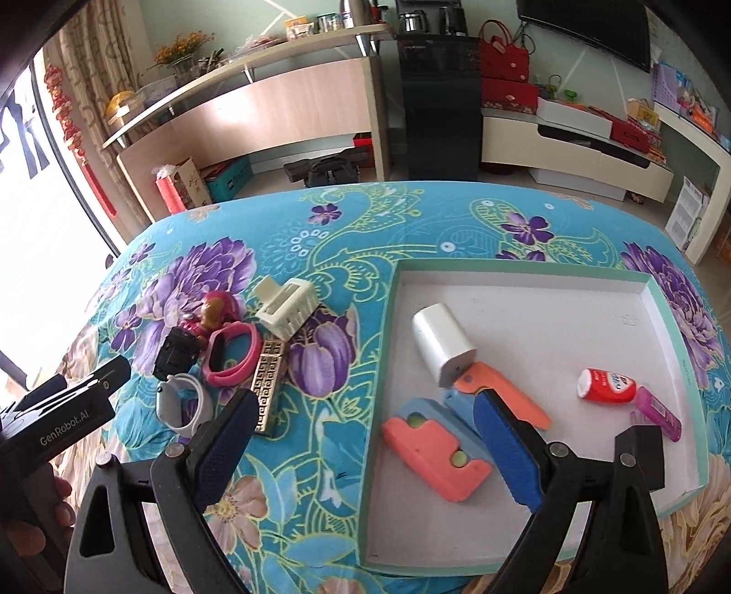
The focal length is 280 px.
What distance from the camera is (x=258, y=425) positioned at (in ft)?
0.59

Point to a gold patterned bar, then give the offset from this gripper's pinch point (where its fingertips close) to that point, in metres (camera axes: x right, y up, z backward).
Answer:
[269, 388], offset (-0.072, -0.019, -0.068)

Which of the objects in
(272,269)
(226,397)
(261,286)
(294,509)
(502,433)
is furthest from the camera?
(272,269)

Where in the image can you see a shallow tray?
(676, 338)

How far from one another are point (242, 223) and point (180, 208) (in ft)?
3.79

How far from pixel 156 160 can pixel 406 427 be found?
1.70 m

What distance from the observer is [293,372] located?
8.71 inches

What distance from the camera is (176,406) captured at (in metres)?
0.20

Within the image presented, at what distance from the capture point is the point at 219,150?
1.25m

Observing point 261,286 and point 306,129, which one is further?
point 306,129

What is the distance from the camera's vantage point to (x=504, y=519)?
12.6 cm

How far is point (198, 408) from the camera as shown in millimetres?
185

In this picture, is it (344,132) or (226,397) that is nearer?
(226,397)

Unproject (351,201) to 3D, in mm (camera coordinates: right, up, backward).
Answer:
(-16, 145, -341)

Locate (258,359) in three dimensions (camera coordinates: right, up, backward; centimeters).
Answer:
(-8.6, -3.7, -21.4)

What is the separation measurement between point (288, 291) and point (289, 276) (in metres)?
0.04

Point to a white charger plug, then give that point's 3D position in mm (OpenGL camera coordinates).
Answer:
[441, 345], at (47, -19, -166)

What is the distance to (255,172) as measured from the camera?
1561 millimetres

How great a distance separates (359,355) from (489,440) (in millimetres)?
141

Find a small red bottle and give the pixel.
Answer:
(605, 386)

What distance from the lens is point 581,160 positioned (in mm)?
886

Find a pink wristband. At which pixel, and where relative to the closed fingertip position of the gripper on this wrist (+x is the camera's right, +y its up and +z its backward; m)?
(230, 354), offset (-0.124, -0.001, -0.108)

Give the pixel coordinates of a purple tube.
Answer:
(657, 411)
